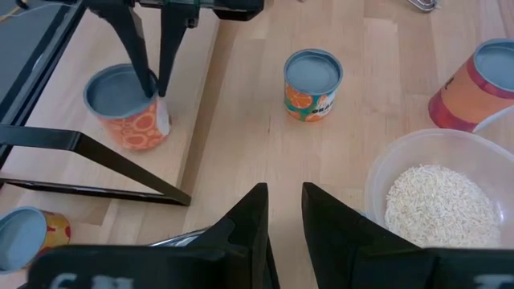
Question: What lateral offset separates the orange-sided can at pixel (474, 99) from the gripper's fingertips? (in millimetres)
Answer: It's 203 millimetres right.

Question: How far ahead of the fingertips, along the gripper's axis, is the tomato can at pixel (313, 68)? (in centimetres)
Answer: Close to 21.1 centimetres.

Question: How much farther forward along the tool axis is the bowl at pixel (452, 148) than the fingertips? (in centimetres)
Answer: 15.2 centimetres along the approach axis.

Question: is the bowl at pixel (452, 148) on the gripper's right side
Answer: Yep.

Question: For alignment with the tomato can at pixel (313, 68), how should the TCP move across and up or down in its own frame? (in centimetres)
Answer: It's 5.1 centimetres right and 3.9 centimetres up in the gripper's frame.

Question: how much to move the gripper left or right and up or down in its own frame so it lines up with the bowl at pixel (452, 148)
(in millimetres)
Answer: In the end effector's frame, pointing the fingers straight at the bowl at pixel (452, 148) calls for a shift of 188 millimetres right and 36 millimetres down.

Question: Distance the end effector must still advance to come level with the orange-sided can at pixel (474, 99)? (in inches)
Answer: Approximately 6.3 inches.

